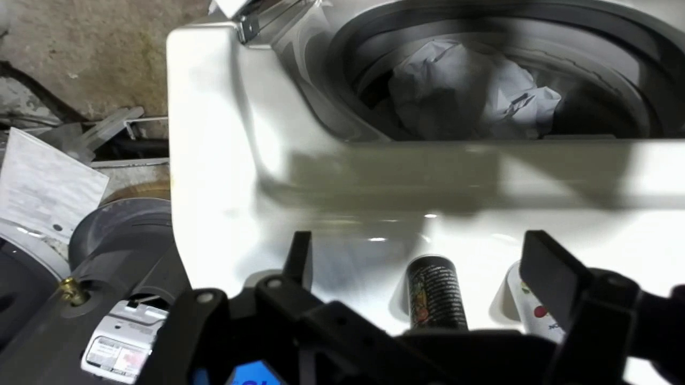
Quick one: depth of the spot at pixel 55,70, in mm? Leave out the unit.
1216
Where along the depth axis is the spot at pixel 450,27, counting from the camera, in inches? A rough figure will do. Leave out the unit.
28
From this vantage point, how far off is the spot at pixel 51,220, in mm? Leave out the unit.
987
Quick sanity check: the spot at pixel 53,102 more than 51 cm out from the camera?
Yes.
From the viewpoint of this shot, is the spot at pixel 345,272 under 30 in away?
Yes.
